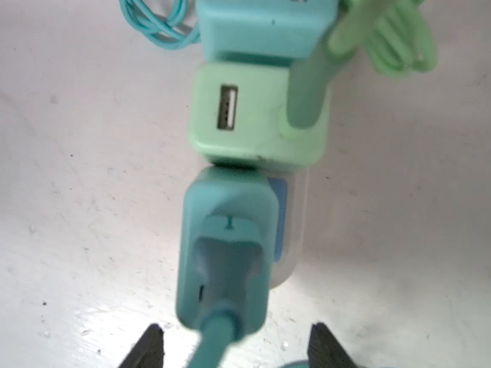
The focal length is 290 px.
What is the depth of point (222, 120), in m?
0.083
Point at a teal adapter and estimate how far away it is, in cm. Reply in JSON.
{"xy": [266, 21], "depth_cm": 8.0}
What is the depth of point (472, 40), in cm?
15.0
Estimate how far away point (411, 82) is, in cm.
15.1
